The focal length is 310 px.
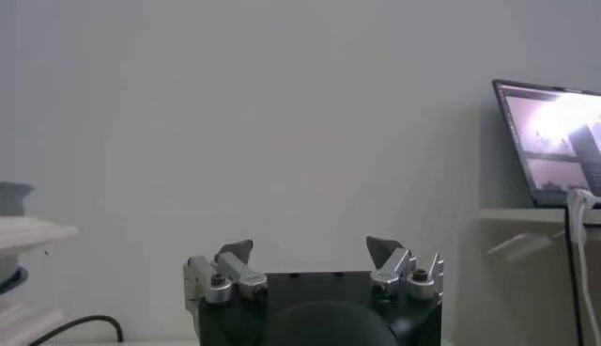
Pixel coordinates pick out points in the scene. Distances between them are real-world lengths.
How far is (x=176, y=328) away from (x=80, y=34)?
485mm

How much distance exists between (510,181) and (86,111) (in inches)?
29.68

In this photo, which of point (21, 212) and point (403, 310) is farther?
point (21, 212)

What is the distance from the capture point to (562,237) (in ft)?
1.444

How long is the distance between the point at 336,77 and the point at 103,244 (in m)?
0.469

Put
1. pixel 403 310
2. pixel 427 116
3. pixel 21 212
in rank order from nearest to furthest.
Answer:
pixel 403 310, pixel 21 212, pixel 427 116

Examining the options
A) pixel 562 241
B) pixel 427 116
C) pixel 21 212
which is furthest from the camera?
pixel 427 116

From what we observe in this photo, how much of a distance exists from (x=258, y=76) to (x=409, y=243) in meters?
0.395

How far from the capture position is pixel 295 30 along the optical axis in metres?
0.544

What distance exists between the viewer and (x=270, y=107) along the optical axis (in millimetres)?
527

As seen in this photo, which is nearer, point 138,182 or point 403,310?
point 403,310

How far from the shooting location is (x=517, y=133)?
53.4cm

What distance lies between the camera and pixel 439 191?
1.867 ft

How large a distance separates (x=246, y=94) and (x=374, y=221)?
0.310m

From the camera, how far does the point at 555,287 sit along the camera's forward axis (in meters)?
0.532

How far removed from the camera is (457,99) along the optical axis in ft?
1.933

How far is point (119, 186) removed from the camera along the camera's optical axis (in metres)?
0.480

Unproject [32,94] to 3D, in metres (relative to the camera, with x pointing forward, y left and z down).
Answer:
(0.464, 0.409, -0.127)

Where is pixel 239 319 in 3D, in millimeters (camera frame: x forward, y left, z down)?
(130, 27, 59)

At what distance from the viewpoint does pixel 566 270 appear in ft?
1.611

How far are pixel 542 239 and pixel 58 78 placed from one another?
2.541ft

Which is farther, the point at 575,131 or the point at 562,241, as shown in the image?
the point at 575,131

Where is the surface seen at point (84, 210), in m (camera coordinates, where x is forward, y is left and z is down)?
(0.470, 0.336, 0.048)
